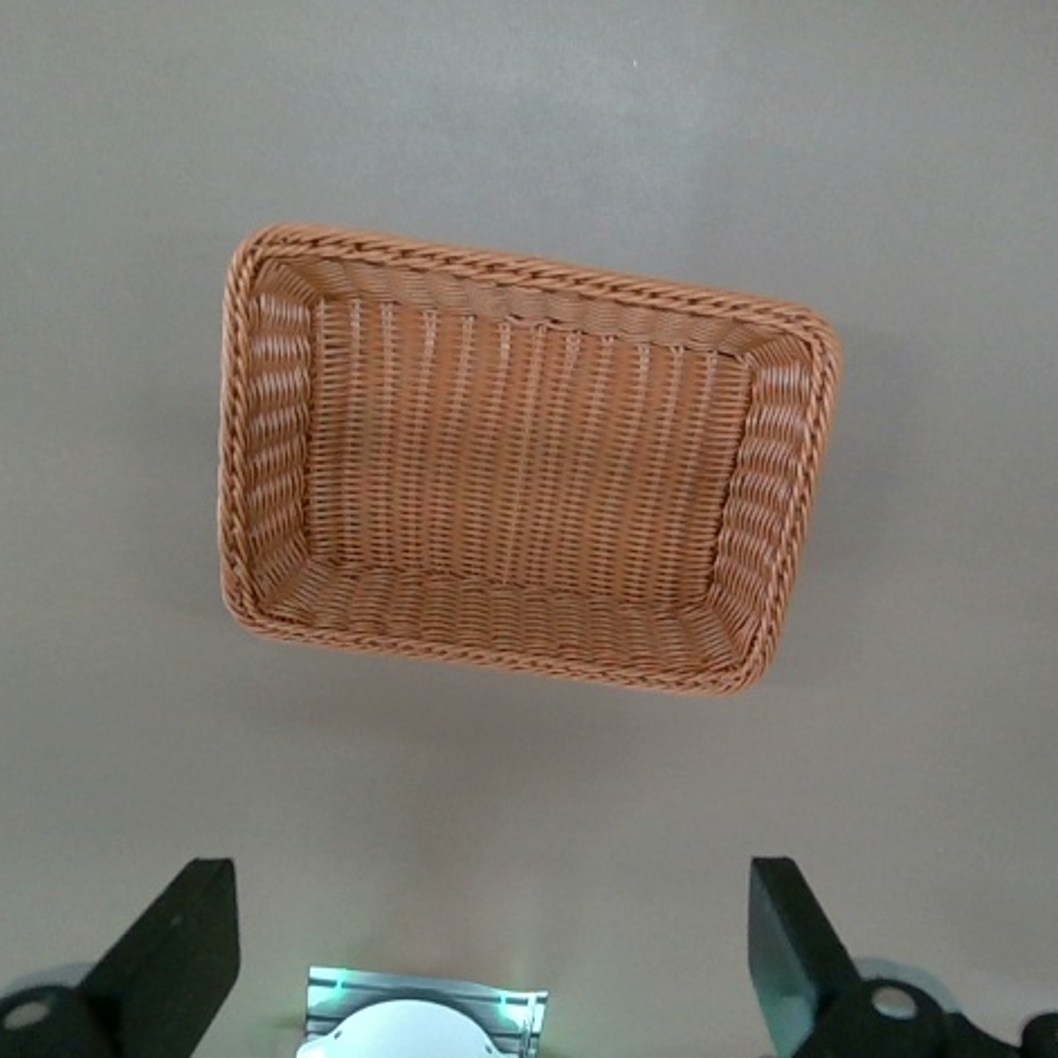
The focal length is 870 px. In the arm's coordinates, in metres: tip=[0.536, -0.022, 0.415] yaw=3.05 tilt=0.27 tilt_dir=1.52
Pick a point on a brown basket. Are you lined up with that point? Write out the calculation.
Brown basket: pixel (511, 461)
Spot straight below the gripper: (524, 420)
Error right in the image ≈ -0.010 m
Error up in the image ≈ -0.026 m
Image right, in the arm's axes = (cos(yaw), sin(yaw)) = (cos(3.05), sin(3.05)) = (-0.996, 0.091)
Image up, in the arm's axes = (-sin(yaw), cos(yaw)) = (-0.091, -0.996)
Move = error right · image right + error up · image up = -0.010 · (-0.996, 0.091) + (-0.026) · (-0.091, -0.996) = (0.012, 0.025) m
New position = tip + move = (0.536, -0.022) + (0.012, 0.025) = (0.548, 0.003) m
Length of the move = √(0.012² + 0.025²) = 0.028 m
Lined up (within 0.02 m)? 0.028 ≥ 0.02, so no
